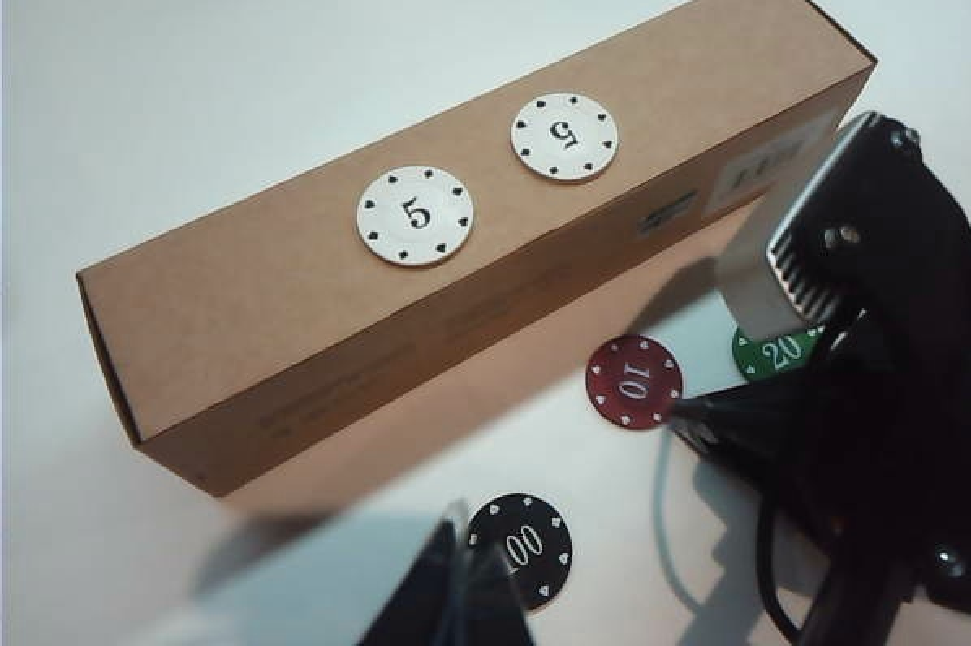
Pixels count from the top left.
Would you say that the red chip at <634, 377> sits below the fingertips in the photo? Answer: No
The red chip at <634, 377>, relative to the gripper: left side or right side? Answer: Right
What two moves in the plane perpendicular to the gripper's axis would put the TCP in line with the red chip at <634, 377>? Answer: Right 48 mm / down 105 mm
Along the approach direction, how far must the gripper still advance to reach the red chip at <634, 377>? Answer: 170 mm
